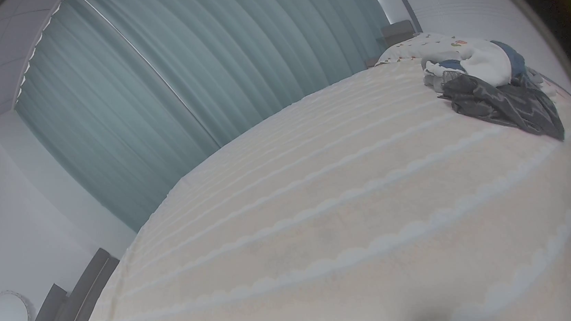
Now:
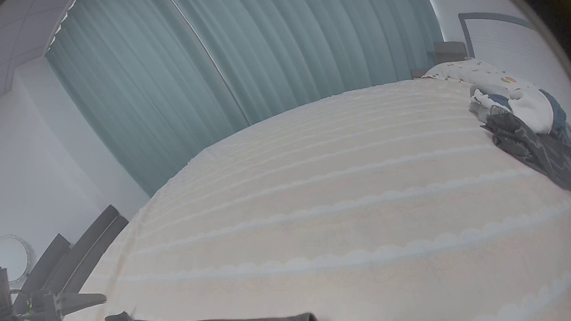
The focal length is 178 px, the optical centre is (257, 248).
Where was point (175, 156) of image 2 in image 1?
[155, 190]
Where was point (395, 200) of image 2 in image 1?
[354, 198]
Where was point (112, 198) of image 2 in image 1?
[101, 240]
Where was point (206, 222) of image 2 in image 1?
[184, 254]
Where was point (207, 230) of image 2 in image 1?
[184, 262]
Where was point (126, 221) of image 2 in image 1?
[117, 262]
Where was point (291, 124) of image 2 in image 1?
[255, 141]
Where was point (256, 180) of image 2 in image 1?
[225, 204]
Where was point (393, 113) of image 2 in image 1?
[348, 108]
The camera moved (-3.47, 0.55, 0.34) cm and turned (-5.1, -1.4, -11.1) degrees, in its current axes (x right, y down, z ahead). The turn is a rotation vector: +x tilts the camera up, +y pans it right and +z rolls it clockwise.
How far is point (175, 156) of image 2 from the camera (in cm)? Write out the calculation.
Match in image 1: (155, 190)
Lens distortion: too large to triangulate
Depth by eye ≈ 162.6 cm
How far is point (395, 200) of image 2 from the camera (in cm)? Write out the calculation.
Match in image 1: (354, 198)
Lens distortion: too large to triangulate
Depth by eye ≈ 16.0 cm
